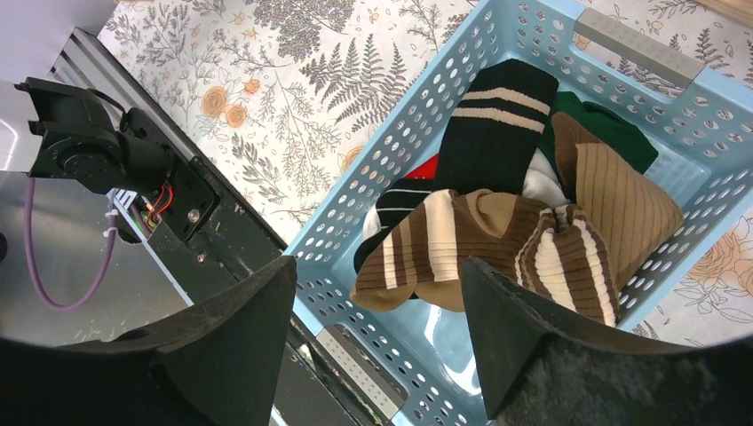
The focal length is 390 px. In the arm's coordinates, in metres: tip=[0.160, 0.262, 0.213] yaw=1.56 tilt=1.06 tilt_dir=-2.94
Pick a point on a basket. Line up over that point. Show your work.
Basket: pixel (696, 128)
Spot straight below the gripper: (462, 268)
Error right in the picture ≈ 0.166 m
Error up in the picture ≈ 0.093 m
Picture right, in the arm's axes = (cos(yaw), sin(yaw)) = (cos(1.56), sin(1.56)) = (0.011, 1.000)
Picture up, in the arm's axes = (-sin(yaw), cos(yaw)) = (-1.000, 0.011)
Move = error right × picture right + error up × picture up = 0.166 × (0.011, 1.000) + 0.093 × (-1.000, 0.011) = (-0.091, 0.167) m
Goal = tip + move = (0.160, 0.262) + (-0.091, 0.167) = (0.069, 0.429) m
Length of the move = √((-0.091)² + 0.167²) = 0.190 m
Lined up before moving (within 0.02 m)? 0.190 ≥ 0.02, so no
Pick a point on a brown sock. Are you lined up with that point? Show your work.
Brown sock: pixel (634, 213)
Spot straight below the gripper: (462, 268)
Error right in the picture ≈ 0.120 m
Error up in the picture ≈ 0.033 m
Picture right, in the arm's axes = (cos(yaw), sin(yaw)) = (cos(1.56), sin(1.56)) = (0.011, 1.000)
Picture up, in the arm's axes = (-sin(yaw), cos(yaw)) = (-1.000, 0.011)
Move = error right × picture right + error up × picture up = 0.120 × (0.011, 1.000) + 0.033 × (-1.000, 0.011) = (-0.032, 0.120) m
Goal = tip + move = (0.160, 0.262) + (-0.032, 0.120) = (0.128, 0.382) m
Length of the move = √((-0.032)² + 0.120²) = 0.124 m
Lined up (within 0.02 m)? 0.124 ≥ 0.02, so no
